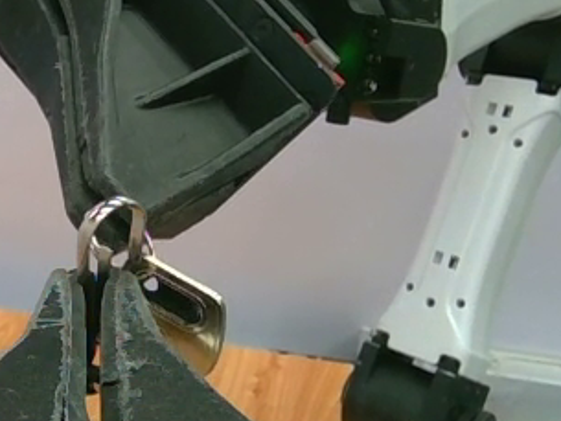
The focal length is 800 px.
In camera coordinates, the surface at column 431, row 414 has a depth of 527 millimeters.
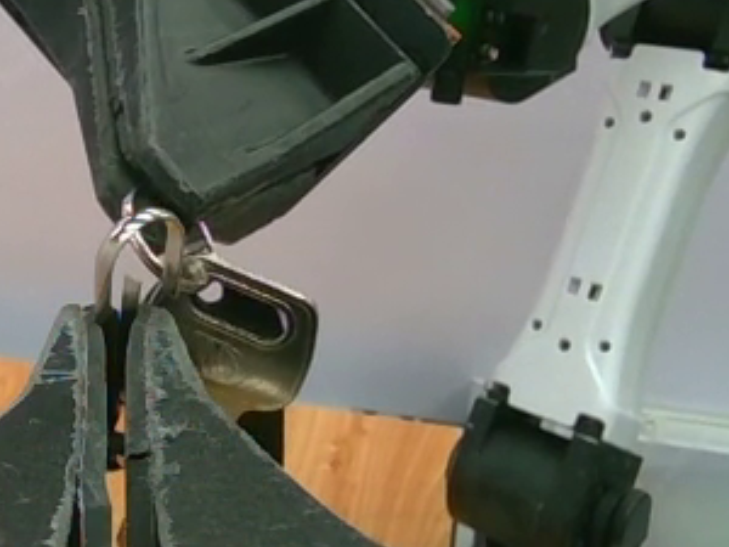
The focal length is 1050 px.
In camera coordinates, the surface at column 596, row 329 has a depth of 550 millimeters.
